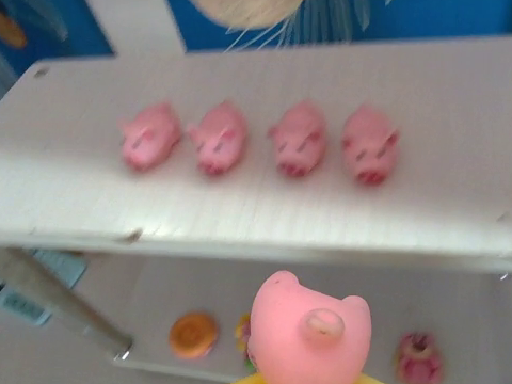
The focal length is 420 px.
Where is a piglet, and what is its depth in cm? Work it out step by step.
Location: (220, 136)
Edge pixels: (197, 154), (245, 122)
Span in the image = √((245 − 197)² + (154 − 122)²) = 58 px
Real span ≈ 3.8 cm
Distance = focal length × real span ÷ span in the image = 420 × 3.8 ÷ 58 = 27.5 cm
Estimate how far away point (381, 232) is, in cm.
22.7
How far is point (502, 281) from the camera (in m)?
0.51
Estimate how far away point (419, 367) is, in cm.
42.8
